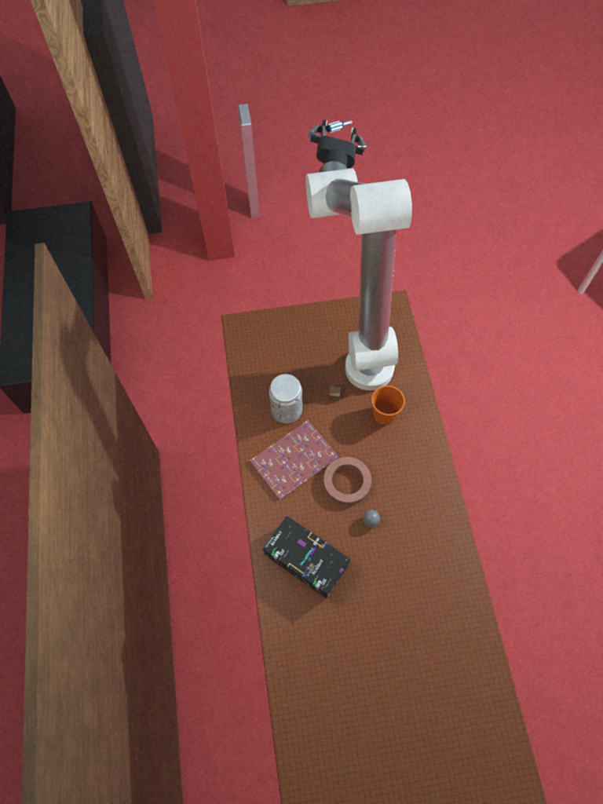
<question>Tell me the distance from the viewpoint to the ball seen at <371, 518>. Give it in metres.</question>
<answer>About 1.52 m</answer>
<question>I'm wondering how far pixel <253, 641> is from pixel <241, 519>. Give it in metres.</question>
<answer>About 0.44 m</answer>
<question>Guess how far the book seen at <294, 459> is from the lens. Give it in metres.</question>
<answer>About 1.61 m</answer>
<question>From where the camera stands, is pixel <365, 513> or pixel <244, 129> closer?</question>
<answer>Pixel <365, 513></answer>
